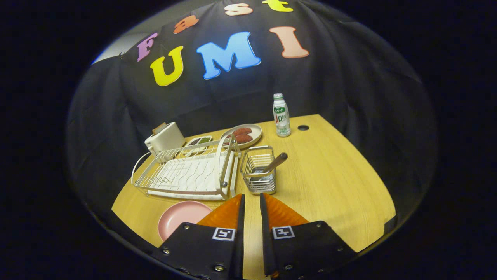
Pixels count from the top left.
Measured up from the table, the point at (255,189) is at 0.7 inches.
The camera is 10.6 inches above the table.
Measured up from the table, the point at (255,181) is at 1.4 inches.
